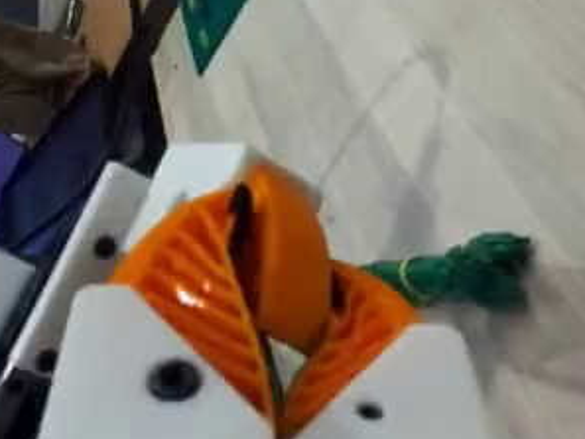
- Depth check: is the dark green vegetable seen at <463, 268> in front of pixel <239, 221> from the camera's point of view?
- no
- Would you say pixel <489, 42> lies more than 0.2 m from where the camera is?
- yes
- Which is at less depth: pixel <257, 199> or pixel <359, 168>?
- pixel <257, 199>
